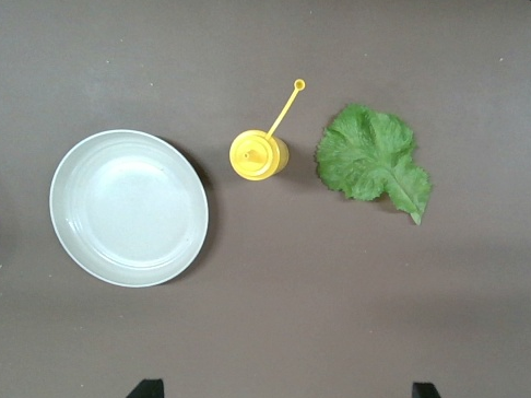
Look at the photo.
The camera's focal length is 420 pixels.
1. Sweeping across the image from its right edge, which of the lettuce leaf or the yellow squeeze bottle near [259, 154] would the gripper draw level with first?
The lettuce leaf
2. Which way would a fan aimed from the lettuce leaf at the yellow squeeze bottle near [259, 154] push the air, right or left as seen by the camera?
Left
